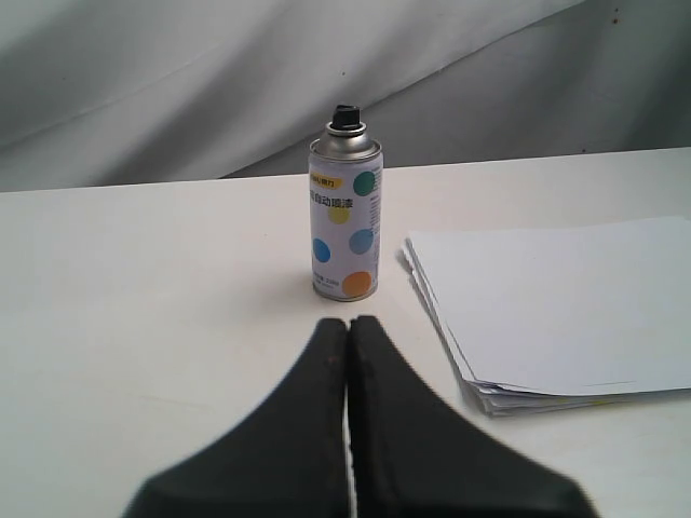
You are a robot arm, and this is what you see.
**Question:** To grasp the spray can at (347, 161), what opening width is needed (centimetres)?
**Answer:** 5.7 centimetres

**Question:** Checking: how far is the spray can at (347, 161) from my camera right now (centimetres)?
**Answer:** 40.4 centimetres

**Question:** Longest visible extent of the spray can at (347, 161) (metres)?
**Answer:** 0.164 metres

